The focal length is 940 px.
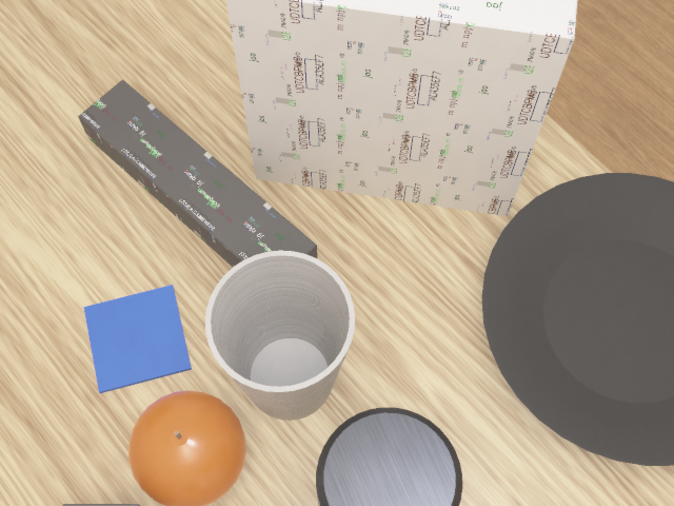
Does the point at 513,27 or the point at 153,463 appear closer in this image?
the point at 513,27

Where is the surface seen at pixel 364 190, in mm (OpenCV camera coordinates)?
(19, -43, 649)

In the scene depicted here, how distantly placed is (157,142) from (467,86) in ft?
0.75

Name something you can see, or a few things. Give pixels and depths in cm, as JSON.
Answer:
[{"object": "cup", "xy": [281, 330], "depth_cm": 59.9}, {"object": "tile", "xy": [137, 338], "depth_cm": 61.1}, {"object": "box", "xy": [187, 178], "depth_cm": 62.7}]

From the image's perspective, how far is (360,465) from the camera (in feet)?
1.55

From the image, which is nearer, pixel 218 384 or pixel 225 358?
pixel 225 358

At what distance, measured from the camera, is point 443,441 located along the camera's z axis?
0.48 meters

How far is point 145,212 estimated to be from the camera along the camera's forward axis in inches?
25.64

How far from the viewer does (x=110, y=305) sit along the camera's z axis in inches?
24.41

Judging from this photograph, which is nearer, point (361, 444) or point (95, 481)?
point (361, 444)

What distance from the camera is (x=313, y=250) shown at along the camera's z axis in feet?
2.00

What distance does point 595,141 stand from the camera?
1.58 metres

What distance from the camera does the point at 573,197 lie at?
63.6 centimetres

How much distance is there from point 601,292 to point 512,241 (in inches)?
2.69

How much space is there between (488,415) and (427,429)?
12.5 centimetres

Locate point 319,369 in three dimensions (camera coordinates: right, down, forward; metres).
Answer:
(-0.011, 0.074, 0.602)

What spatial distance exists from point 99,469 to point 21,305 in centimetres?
12.5

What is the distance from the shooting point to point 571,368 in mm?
602
